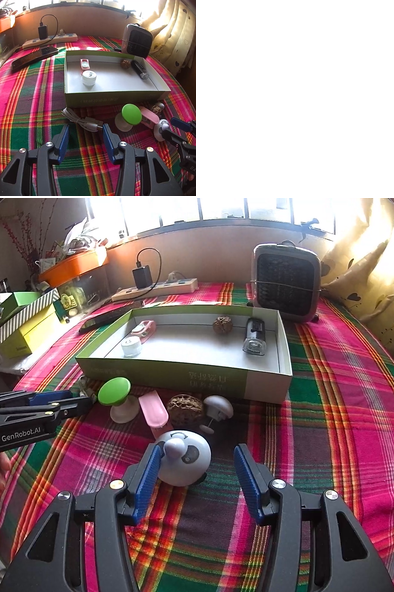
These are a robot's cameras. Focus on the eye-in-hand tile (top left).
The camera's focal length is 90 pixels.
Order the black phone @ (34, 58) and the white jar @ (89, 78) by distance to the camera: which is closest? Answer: The white jar is nearer.
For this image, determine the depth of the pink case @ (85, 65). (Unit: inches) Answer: Maybe 7.2in.
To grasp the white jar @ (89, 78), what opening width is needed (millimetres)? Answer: I'd estimate 26mm.
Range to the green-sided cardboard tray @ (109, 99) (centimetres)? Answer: That's 13.7cm.
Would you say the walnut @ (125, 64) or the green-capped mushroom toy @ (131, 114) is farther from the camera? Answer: The farther one is the walnut.
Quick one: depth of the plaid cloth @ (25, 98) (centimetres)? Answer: It's roughly 15.4cm from the lens.
